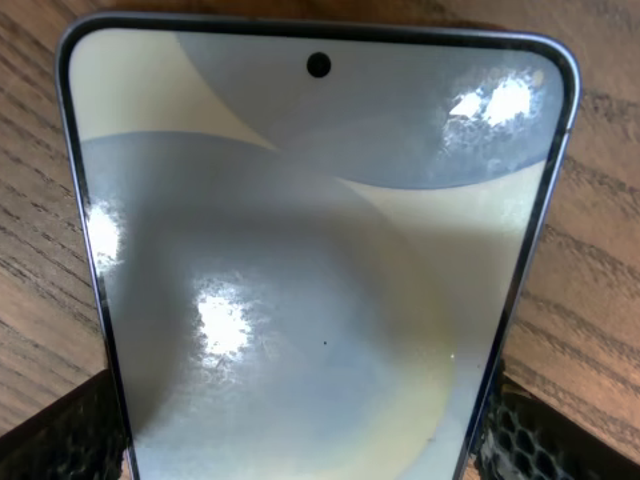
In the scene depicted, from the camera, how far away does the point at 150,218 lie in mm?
68

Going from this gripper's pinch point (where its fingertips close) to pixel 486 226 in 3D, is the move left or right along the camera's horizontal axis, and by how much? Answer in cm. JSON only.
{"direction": "right", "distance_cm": 3.0}

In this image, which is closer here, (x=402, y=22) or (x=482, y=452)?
(x=402, y=22)

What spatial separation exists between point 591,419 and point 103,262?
11.3 centimetres

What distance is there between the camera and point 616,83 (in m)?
0.071

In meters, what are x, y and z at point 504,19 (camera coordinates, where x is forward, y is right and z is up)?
(0.066, 0.028, 0.034)

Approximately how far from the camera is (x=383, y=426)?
88 millimetres

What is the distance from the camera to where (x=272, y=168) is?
0.064m

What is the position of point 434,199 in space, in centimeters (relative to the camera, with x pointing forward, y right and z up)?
(6.7, 1.7, 0.6)

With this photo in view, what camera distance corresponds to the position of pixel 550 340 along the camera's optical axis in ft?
0.306

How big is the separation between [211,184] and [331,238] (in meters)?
0.020

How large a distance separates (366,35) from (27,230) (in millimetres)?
68

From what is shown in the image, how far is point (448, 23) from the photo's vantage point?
66 millimetres

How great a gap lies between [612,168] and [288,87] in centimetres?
5.9

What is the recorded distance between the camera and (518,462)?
7.9cm

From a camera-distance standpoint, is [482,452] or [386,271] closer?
[386,271]

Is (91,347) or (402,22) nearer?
(402,22)

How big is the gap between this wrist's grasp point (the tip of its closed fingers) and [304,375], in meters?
0.016

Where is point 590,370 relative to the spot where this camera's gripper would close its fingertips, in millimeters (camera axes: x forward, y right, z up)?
(2, 63, 5)

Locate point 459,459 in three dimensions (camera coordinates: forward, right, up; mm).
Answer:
(94, 30, -47)

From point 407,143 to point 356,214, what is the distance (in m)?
0.013

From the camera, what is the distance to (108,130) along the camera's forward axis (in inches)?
2.47

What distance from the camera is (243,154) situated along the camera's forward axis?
0.063 m
